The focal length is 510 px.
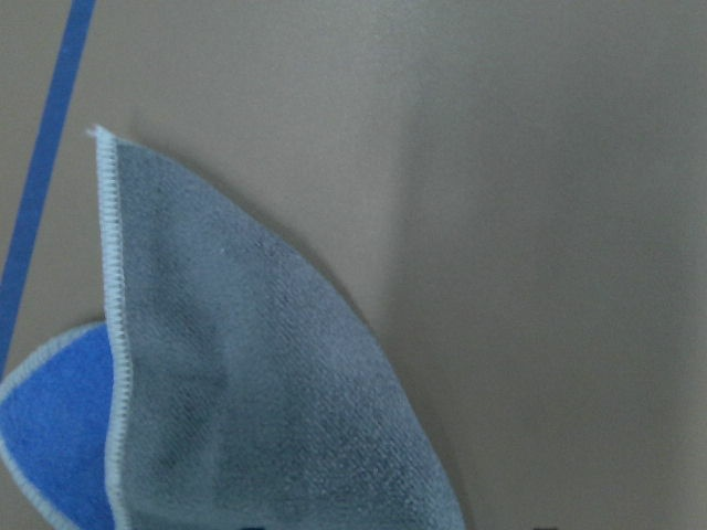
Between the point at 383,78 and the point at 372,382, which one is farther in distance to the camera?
the point at 383,78

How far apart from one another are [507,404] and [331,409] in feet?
0.218

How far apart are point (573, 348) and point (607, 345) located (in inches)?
0.48

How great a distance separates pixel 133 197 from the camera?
0.590ft

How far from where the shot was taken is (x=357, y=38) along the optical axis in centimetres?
20.6

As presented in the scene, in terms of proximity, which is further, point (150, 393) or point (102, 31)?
point (102, 31)

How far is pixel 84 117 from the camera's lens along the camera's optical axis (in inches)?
8.15

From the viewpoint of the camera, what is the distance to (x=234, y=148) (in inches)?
7.99

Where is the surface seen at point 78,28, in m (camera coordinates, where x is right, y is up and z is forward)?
(-0.115, 0.098, 0.211)

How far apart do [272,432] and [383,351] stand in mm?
50

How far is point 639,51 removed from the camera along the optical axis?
201 millimetres

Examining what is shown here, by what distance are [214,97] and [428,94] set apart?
8.5cm

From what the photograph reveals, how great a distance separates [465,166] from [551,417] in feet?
0.326

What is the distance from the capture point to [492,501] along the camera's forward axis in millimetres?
185

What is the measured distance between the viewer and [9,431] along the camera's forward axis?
18.1 centimetres

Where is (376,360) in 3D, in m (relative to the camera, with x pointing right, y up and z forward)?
(0.008, -0.034, 0.180)

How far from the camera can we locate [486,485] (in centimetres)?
18.5

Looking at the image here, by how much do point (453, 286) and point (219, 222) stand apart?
8.9cm

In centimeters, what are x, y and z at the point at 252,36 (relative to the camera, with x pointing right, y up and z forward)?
(-4.2, 9.2, 20.8)

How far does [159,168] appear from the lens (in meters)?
0.184
